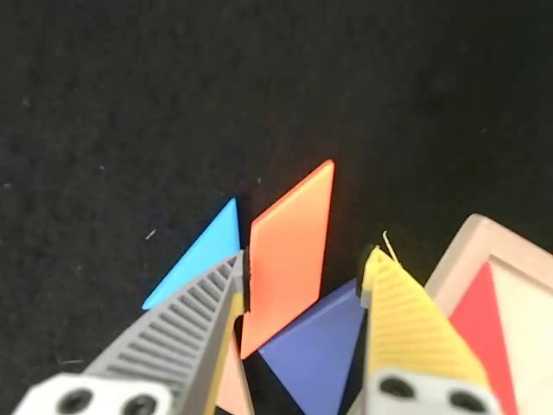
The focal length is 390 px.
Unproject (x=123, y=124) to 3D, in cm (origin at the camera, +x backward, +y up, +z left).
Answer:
(-12.7, 2.5, 4.6)

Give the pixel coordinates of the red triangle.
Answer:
(480, 312)

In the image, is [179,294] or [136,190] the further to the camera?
[136,190]

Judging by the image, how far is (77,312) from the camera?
13.5 cm

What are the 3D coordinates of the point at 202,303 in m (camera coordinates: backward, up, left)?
(-0.104, -0.026, 0.017)

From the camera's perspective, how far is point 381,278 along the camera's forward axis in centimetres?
11.2

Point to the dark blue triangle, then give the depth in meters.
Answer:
(315, 354), 0.138 meters

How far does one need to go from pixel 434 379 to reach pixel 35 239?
0.123 m

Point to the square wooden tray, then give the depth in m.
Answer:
(462, 242), 0.139 m

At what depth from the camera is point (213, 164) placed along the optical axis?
0.131 metres

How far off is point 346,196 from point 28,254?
0.108 meters

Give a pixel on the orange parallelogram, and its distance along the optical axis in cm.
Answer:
[289, 233], 13.0 cm

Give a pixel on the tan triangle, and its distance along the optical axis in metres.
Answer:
[230, 385], 0.134 metres

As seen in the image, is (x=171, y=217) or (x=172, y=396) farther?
(x=171, y=217)

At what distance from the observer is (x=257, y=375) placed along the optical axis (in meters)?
0.147

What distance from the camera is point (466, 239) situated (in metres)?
0.138

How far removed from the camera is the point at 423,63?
131 mm

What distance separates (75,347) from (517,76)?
17.8 centimetres

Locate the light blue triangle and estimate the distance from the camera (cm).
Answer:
(203,251), 13.1 cm

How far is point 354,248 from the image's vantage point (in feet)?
0.460

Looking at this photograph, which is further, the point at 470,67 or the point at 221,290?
the point at 470,67

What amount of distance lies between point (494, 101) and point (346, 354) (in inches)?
3.98

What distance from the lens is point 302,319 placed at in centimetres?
13.7
